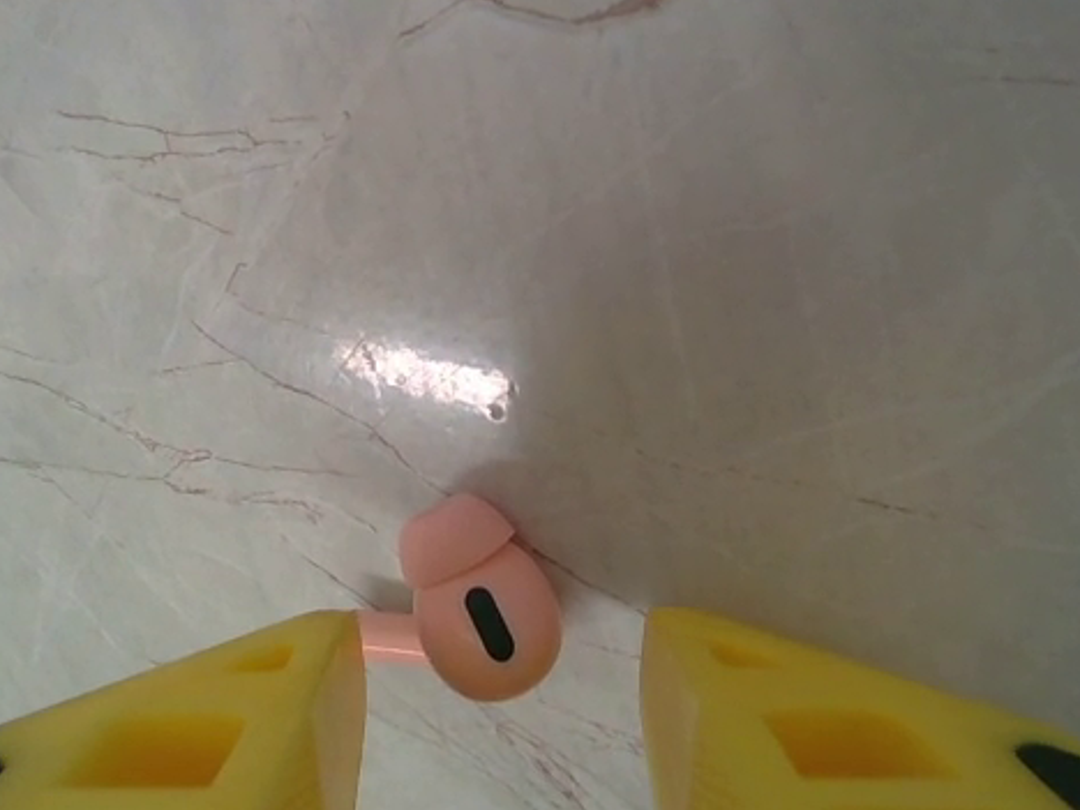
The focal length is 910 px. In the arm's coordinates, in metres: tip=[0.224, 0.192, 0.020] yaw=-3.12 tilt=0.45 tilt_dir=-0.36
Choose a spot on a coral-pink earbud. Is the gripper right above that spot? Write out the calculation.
Coral-pink earbud: at (483, 624)
Where the gripper would land: (508, 644)
Error right in the image ≈ -0.002 m
Error up in the image ≈ 0.002 m
Image right, in the arm's axes = (cos(yaw), sin(yaw)) = (cos(-3.12), sin(-3.12)) = (-1.000, -0.022)
Image up, in the arm's axes = (-sin(yaw), cos(yaw)) = (0.022, -1.000)
Move = error right · image right + error up · image up = -0.002 · (-1.000, -0.022) + 0.002 · (0.022, -1.000) = (0.002, -0.002) m
Goal = tip + move = (0.224, 0.192) + (0.002, -0.002) = (0.226, 0.190) m
Length of the move = √(0.002² + (-0.002)²) = 0.003 m
Lined up (within 0.02 m)? 0.003 < 0.02, so yes
